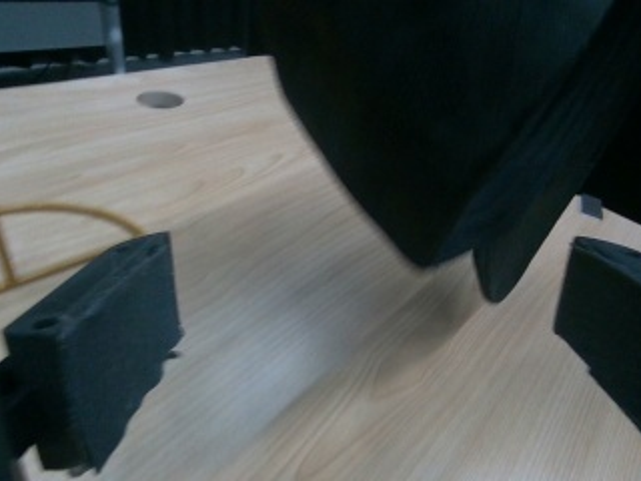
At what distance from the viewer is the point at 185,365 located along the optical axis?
0.229m

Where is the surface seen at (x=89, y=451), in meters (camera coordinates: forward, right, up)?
(0.064, -0.034, -0.031)

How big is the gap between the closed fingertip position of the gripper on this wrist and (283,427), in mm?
132

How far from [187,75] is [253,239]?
34.6cm

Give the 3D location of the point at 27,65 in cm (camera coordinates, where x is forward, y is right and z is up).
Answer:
(187.1, -126.0, 75.3)

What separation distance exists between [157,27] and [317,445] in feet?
8.141

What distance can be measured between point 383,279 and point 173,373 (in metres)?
0.153

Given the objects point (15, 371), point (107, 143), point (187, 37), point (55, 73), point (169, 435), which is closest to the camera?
point (15, 371)

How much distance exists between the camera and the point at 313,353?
0.249 m

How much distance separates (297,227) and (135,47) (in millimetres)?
2287

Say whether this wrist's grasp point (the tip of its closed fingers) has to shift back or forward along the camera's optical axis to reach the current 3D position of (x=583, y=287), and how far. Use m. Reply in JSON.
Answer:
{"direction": "back", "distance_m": 0.028}

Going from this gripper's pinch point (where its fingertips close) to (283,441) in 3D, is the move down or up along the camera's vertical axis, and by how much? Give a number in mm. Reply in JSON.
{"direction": "down", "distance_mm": 88}

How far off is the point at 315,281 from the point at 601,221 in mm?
320

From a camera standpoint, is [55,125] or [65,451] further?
[55,125]

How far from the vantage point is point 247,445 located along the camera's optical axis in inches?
7.92

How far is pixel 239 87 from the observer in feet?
1.842

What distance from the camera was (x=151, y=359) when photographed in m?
0.081

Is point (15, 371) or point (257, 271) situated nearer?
point (15, 371)

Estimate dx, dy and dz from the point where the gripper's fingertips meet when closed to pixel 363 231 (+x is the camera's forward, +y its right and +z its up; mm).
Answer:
(239, 24, 15)

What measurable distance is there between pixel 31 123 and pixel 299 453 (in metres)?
0.387

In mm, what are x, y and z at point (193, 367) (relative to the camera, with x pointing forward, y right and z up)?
(229, -67, -67)

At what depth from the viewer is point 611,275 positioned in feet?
0.254

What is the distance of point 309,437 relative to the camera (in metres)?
0.209

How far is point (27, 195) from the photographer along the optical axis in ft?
1.050

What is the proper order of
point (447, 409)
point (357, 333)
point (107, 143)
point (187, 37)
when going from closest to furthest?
1. point (447, 409)
2. point (357, 333)
3. point (107, 143)
4. point (187, 37)

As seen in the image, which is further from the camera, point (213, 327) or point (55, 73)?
point (55, 73)

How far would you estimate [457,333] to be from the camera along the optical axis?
279 millimetres
